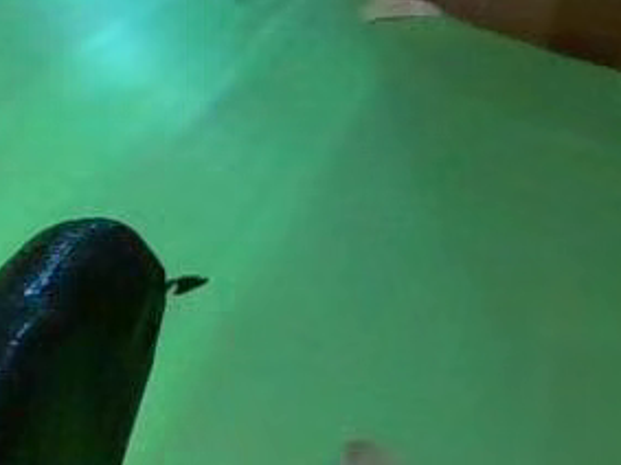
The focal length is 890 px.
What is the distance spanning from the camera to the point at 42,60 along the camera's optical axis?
1.375 ft

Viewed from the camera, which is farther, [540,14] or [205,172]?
[540,14]

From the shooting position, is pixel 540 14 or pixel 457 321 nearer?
pixel 457 321

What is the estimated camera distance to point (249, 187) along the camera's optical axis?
14.45 inches

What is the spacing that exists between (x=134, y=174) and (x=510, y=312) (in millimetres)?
157

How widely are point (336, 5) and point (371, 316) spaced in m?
0.248

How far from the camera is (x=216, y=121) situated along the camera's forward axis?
40.1cm

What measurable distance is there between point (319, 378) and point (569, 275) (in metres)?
0.121

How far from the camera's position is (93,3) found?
0.470 meters

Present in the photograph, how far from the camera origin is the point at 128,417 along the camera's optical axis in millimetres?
97

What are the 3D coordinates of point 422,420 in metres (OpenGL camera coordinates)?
(0.036, -0.060, -0.285)

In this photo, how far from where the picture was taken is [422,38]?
19.41 inches

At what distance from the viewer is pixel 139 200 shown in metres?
0.350

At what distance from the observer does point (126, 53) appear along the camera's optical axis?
1.427 feet

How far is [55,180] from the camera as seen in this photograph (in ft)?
1.152

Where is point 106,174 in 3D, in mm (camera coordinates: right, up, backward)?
(-79, 23, -359)

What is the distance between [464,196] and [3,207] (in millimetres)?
186

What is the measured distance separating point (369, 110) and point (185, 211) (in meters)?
0.120

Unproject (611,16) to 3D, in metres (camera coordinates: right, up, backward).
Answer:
(0.175, 0.125, -0.502)

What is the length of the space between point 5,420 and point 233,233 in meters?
0.277
